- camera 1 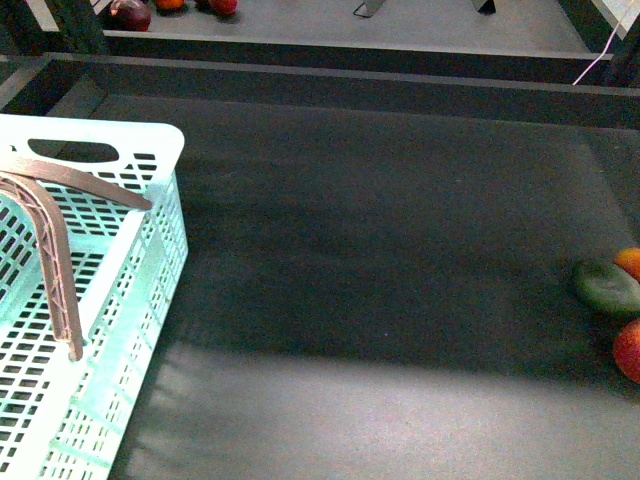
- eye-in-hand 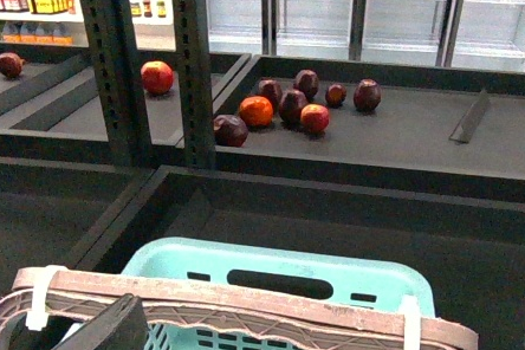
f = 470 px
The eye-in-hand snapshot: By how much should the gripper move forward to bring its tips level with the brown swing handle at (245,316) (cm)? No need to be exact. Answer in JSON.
{"result_cm": 11}
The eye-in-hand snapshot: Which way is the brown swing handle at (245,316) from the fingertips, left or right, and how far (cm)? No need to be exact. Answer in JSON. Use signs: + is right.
{"right_cm": -3}
